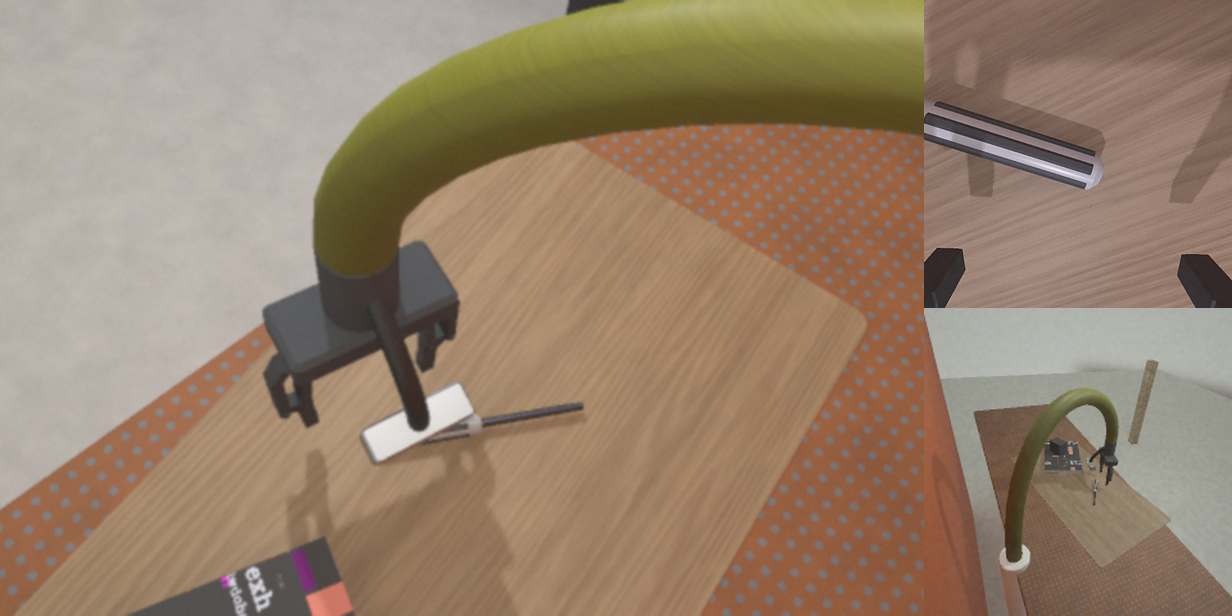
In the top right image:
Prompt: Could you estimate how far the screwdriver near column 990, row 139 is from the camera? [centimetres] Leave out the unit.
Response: 7.6

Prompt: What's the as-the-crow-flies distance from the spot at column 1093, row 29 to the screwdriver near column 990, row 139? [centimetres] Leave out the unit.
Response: 5.5

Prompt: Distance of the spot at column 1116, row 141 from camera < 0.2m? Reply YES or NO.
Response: YES.

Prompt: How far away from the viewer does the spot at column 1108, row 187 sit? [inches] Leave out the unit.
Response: 4.0

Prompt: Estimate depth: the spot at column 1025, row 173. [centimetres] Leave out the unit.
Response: 9.7

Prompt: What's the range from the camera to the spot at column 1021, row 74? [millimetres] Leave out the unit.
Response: 85

